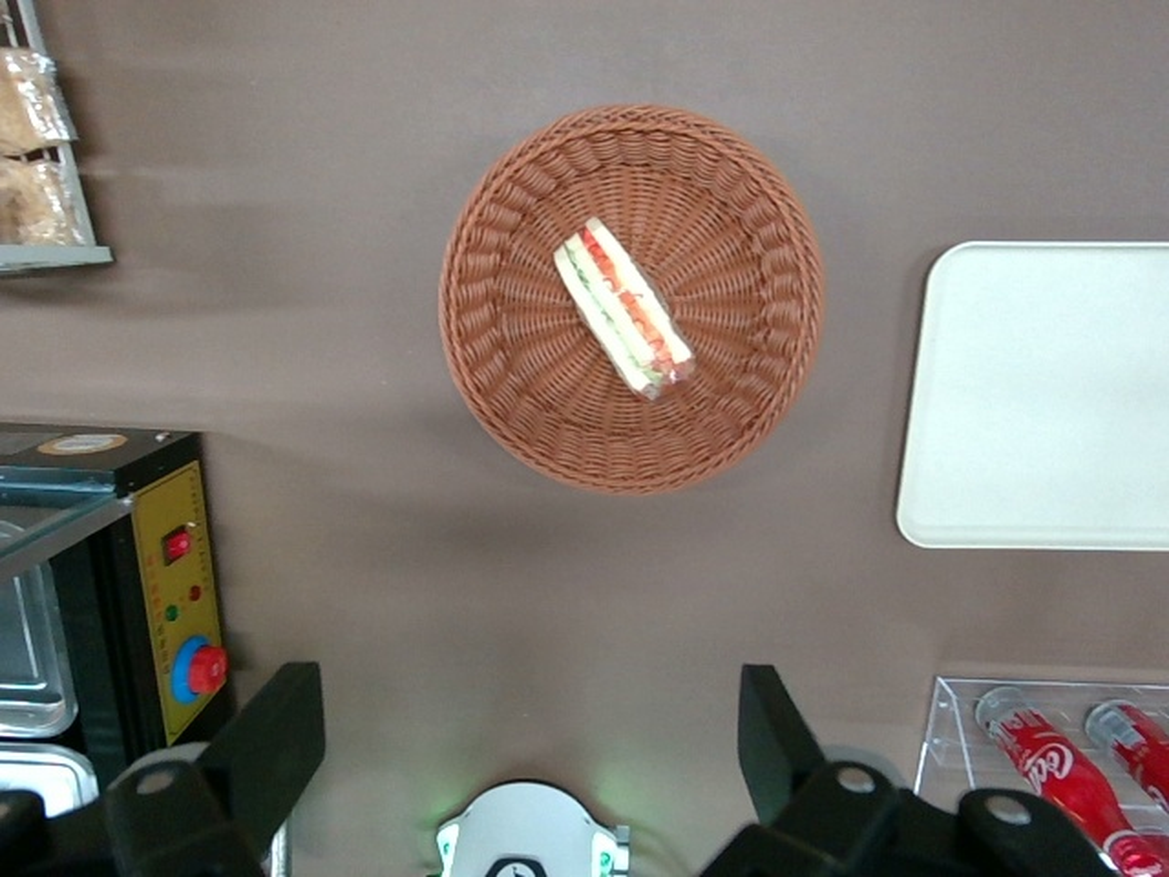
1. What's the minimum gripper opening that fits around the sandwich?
5.1 cm
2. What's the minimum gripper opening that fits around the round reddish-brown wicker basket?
28.9 cm
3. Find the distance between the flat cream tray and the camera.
60.0 cm
